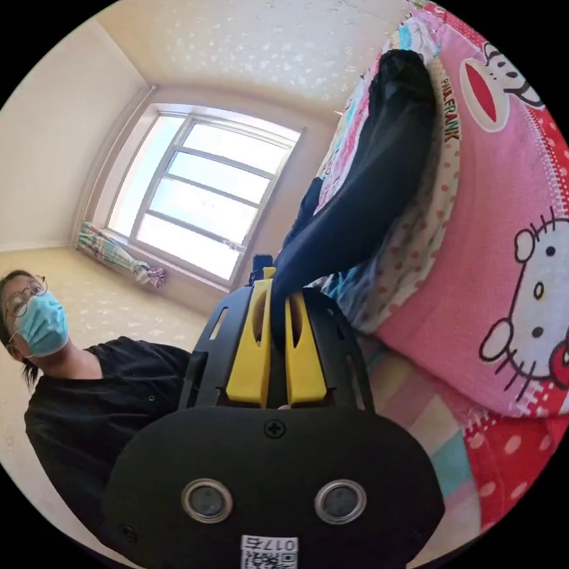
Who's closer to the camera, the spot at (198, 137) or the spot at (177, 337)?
spot at (177, 337)

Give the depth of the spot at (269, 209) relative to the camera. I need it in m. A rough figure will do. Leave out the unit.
1.6

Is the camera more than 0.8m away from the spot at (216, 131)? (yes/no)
yes

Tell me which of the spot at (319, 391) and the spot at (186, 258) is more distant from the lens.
spot at (186, 258)

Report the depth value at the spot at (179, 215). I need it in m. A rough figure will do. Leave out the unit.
1.7

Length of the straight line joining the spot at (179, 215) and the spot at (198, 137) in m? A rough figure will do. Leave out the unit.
1.0

